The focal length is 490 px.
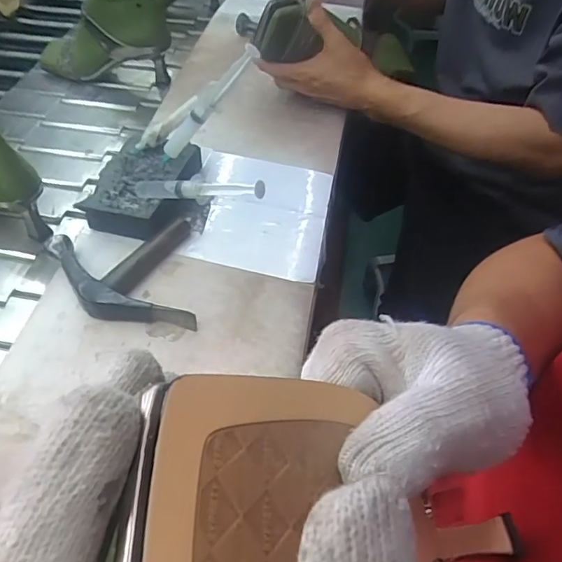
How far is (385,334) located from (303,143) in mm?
467

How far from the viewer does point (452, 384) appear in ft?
0.615

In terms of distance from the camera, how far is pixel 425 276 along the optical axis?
836mm

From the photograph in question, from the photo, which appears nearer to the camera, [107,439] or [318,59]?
[107,439]

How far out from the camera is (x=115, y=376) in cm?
14.5

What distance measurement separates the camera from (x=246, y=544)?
4.96 inches

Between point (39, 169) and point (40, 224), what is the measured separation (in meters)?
0.132

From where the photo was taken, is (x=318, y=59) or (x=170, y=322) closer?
(x=170, y=322)

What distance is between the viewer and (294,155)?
0.617 m

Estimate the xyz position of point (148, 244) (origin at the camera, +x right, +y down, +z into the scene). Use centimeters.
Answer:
(-13.0, -3.6, 48.4)

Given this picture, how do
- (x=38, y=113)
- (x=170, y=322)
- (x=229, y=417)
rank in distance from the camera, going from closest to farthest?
(x=229, y=417) → (x=170, y=322) → (x=38, y=113)

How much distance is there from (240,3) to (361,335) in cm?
87.0

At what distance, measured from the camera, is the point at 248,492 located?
0.441ft

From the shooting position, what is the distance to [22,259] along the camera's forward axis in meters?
0.569

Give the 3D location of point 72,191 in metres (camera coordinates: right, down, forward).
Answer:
(-0.271, -0.116, 0.641)

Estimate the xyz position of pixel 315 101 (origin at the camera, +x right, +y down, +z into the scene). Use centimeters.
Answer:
(4.7, -24.2, 67.3)

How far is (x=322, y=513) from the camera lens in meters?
0.097

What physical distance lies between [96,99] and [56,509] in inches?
32.08

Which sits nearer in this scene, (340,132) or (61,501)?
(61,501)

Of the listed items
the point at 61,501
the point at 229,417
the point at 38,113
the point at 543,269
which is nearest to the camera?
the point at 61,501

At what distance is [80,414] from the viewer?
11.3 cm

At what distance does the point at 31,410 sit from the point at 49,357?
1.94 inches

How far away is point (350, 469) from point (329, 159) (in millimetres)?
504
